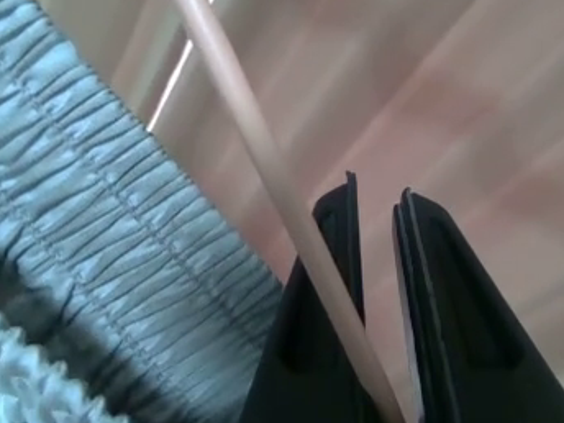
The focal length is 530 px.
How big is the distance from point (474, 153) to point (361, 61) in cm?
19.2

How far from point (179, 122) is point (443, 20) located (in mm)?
434

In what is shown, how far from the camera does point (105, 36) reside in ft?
2.671

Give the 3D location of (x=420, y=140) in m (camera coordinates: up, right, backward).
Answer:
(0.096, 0.189, -0.708)

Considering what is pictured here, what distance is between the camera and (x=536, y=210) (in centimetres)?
70.5

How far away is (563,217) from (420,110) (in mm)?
249

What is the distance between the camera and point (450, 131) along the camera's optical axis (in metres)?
0.684

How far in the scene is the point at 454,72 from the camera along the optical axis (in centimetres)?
63.3

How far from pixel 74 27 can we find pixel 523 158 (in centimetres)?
67.0

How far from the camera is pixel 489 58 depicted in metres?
0.606

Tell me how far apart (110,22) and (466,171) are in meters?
0.545

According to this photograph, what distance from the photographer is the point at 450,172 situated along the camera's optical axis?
0.721 m

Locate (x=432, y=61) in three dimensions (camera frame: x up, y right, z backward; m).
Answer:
(0.182, 0.183, -0.636)

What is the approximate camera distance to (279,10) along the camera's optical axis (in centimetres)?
67.4

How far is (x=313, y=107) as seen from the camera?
0.739 meters

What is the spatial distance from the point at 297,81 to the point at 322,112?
5.4cm

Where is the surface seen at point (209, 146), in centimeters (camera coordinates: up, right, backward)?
(10.3, -11.3, -87.1)

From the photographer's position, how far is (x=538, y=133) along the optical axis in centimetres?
63.8
